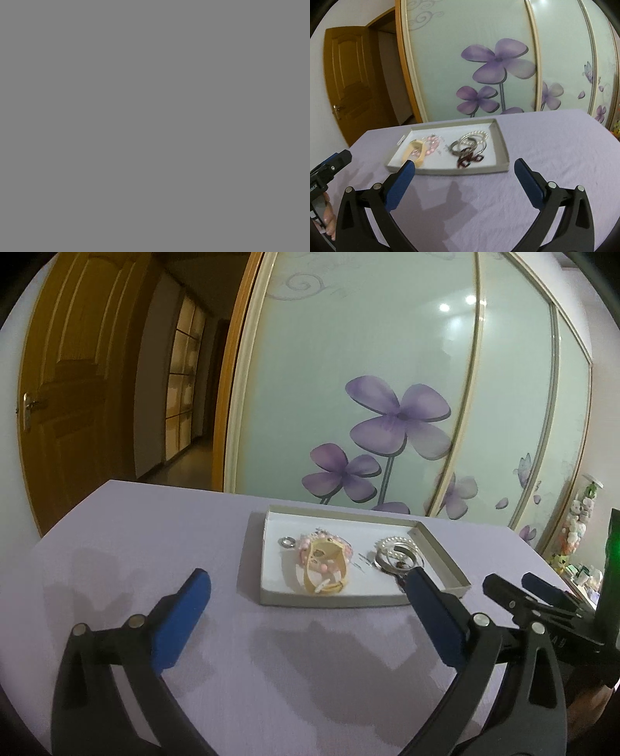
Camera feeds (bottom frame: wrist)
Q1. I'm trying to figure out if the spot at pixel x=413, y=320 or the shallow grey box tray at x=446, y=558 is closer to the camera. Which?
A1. shallow grey box tray at x=446, y=558

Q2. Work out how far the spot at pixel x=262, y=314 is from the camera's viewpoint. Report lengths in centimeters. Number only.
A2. 54.0

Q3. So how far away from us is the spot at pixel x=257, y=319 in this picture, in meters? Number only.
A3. 0.541

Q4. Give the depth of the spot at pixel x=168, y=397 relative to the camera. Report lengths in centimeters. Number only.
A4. 205.2

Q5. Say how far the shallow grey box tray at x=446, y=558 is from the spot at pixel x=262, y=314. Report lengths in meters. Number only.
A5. 0.788

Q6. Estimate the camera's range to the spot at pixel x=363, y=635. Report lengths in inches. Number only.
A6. 8.7

